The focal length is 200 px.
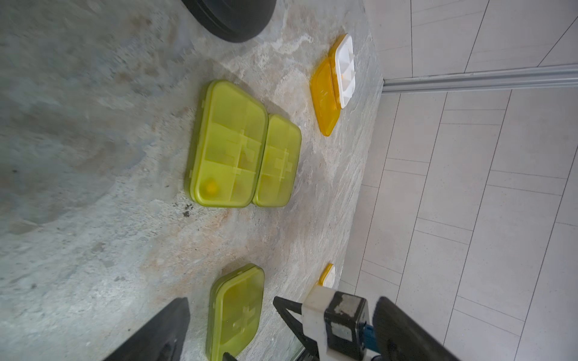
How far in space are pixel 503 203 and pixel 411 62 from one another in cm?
39.7

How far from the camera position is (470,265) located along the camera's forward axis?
0.518 metres

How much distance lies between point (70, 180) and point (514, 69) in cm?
78.8

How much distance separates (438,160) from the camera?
56.4 cm

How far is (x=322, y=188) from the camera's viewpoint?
1.267ft

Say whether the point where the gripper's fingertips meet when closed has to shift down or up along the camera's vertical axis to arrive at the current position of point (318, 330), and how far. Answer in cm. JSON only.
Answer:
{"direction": "down", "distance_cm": 6.5}

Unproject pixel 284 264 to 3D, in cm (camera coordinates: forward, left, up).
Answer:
(32.5, -0.7, -11.2)

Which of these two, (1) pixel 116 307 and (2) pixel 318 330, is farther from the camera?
(2) pixel 318 330

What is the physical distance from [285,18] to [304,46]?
0.044 m

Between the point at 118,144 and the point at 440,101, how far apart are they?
0.734 m

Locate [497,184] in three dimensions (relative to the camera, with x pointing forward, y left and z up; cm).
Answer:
(49.5, -53.4, 1.3)

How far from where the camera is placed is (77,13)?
99mm

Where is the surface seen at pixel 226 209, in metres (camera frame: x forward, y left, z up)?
(0.203, 0.055, -0.018)

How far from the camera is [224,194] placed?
0.171 m

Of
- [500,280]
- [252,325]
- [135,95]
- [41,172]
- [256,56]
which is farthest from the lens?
[500,280]

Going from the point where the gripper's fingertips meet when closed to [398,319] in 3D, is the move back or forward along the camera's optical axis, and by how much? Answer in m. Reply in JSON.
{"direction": "back", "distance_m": 0.018}

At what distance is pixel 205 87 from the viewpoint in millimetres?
160

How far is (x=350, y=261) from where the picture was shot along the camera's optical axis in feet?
2.280

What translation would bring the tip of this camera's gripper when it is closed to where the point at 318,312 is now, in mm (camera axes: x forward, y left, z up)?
(73, -32, -45)

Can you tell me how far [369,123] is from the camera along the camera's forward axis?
55.8 cm

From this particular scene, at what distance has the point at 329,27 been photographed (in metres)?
0.291

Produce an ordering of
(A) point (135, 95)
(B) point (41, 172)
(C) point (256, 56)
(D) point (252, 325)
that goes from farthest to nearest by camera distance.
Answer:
(D) point (252, 325), (C) point (256, 56), (A) point (135, 95), (B) point (41, 172)

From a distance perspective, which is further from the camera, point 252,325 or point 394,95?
point 394,95

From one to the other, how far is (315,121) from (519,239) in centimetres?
56.8

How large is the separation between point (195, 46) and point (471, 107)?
68.9 cm

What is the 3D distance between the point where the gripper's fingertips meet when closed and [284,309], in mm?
210
